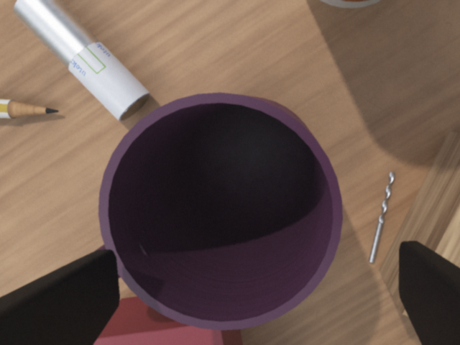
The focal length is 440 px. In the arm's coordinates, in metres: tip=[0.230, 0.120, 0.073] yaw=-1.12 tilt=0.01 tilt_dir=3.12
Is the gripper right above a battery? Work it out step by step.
Battery: pixel (83, 55)
Spot straight below the gripper: (272, 194)
Gap right in the picture ~ -0.087 m
Gap up in the picture ~ 0.073 m
Picture right, in the arm's axes = (cos(yaw), sin(yaw)) = (cos(-1.12), sin(-1.12)) = (0.436, -0.900)
Picture up, in the arm's axes = (-sin(yaw), cos(yaw)) = (0.900, 0.436)
Move = gap right * picture right + gap up * picture up = -0.087 * (0.436, -0.900) + 0.073 * (0.900, 0.436) = (0.028, 0.110) m
Target = tip + move = (0.230, 0.120) + (0.028, 0.110) = (0.258, 0.230) m
Distance to move = sqrt(0.028**2 + 0.110**2) = 0.114 m
Lined up (within 0.02 m)? 0.114 >= 0.02, so no
